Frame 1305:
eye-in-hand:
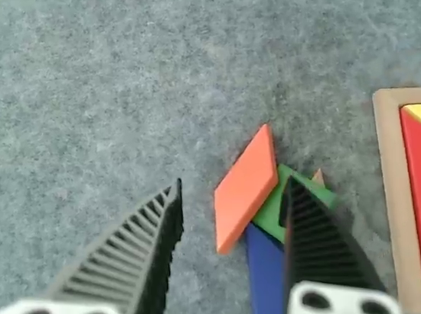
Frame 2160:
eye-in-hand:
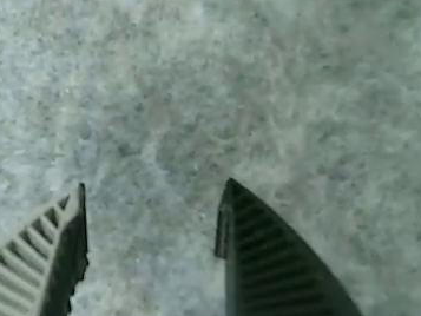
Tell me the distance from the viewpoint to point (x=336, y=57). It's roughly 129 mm from the lens.
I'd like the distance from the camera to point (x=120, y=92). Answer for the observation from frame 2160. Its depth is about 126 mm.
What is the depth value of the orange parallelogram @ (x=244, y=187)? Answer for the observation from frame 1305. 182 mm from the camera.
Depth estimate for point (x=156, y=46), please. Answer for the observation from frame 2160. Close to 124 mm.
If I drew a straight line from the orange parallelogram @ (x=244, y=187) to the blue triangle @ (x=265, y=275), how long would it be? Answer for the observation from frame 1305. ~46 mm
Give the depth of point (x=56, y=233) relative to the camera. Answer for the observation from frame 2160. The camera is 106 mm from point (x=56, y=233).
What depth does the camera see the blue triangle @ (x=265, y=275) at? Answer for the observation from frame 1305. Approximately 177 mm.
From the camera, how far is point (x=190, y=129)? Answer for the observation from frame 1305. Maybe 202 mm.
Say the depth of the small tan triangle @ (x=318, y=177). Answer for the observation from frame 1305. 190 mm or so.
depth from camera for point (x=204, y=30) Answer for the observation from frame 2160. Roughly 124 mm.
